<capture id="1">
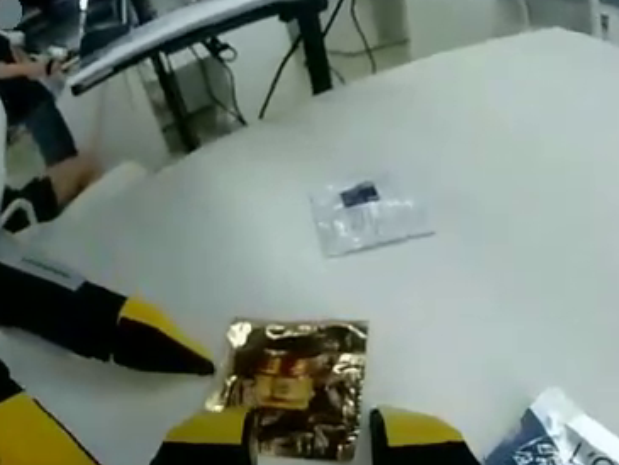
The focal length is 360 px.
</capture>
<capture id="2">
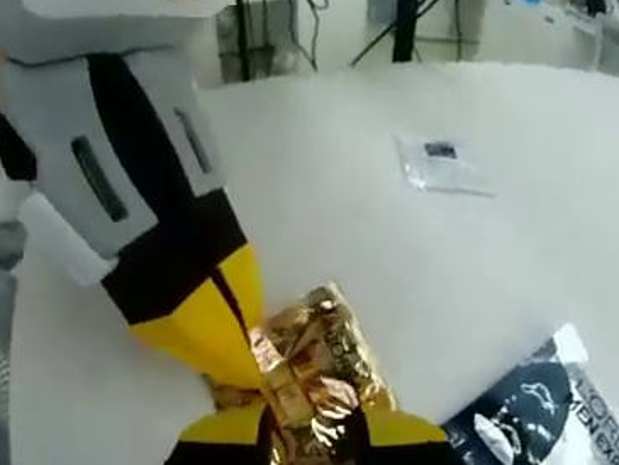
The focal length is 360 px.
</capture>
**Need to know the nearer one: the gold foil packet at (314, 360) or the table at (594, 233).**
The gold foil packet.

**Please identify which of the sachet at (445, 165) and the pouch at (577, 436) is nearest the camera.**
The pouch.

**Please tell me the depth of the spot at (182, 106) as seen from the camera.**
Approx. 121 mm.

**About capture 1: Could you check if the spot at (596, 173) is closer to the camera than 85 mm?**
No.

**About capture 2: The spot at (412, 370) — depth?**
Approx. 133 mm.

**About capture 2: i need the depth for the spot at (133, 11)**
Approx. 76 mm.

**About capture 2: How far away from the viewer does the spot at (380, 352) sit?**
Approx. 139 mm.

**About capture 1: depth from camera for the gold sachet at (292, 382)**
Approx. 137 mm.

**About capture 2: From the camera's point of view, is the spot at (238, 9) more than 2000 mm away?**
No.

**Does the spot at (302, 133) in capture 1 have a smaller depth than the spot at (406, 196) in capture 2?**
No.

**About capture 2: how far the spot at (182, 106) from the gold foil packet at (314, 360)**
Approx. 108 mm.

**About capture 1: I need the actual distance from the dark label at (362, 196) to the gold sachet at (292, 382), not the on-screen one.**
Approx. 128 mm.

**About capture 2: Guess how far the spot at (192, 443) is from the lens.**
Approx. 76 mm.

